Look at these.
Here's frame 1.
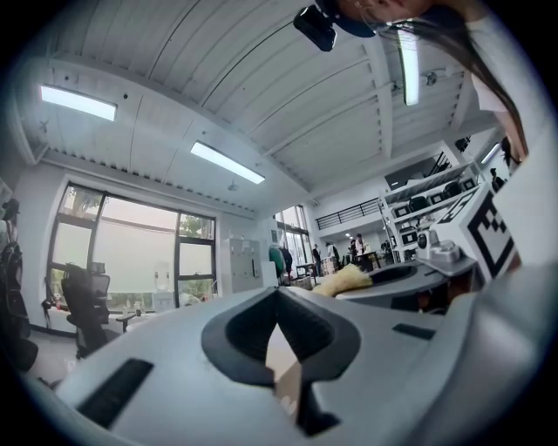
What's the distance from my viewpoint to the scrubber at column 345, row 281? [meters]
About 0.12 m
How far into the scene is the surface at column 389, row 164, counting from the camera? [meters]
About 2.15 m
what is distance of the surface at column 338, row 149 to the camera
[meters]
About 2.17 m
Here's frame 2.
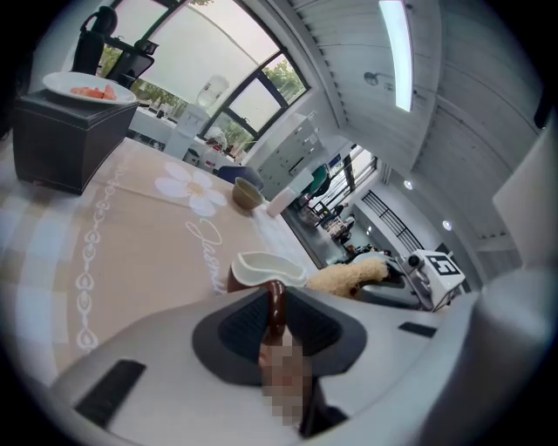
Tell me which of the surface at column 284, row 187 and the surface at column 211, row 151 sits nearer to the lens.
The surface at column 211, row 151
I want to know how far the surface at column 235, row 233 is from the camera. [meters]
About 0.28 m
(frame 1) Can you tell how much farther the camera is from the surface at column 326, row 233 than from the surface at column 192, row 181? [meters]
About 2.58 m
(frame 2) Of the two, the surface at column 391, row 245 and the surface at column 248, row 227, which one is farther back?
The surface at column 391, row 245
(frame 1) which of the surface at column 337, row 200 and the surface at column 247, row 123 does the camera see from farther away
The surface at column 337, row 200
